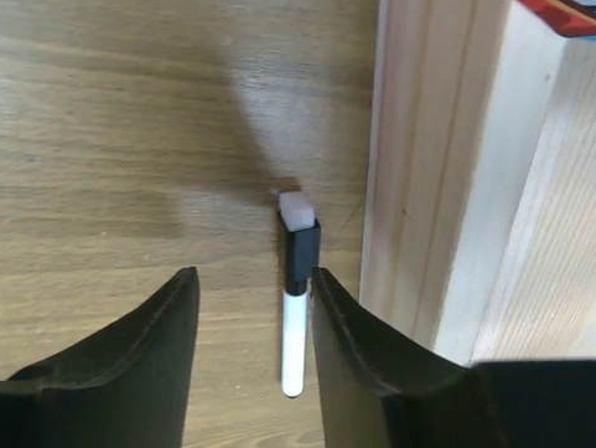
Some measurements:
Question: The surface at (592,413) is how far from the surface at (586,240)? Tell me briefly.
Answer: Between the surface at (586,240) and the surface at (592,413), the distance is 23.2 cm.

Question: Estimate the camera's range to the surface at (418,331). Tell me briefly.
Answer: The z-distance from the camera to the surface at (418,331) is 16.0 cm.

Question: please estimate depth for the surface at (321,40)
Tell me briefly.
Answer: Seen from the camera, the surface at (321,40) lies at a depth of 13.7 cm.

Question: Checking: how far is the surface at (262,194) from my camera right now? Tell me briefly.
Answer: The z-distance from the camera to the surface at (262,194) is 16.2 cm.

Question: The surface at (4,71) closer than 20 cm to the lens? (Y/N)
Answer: Y

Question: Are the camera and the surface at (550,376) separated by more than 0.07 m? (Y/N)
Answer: N

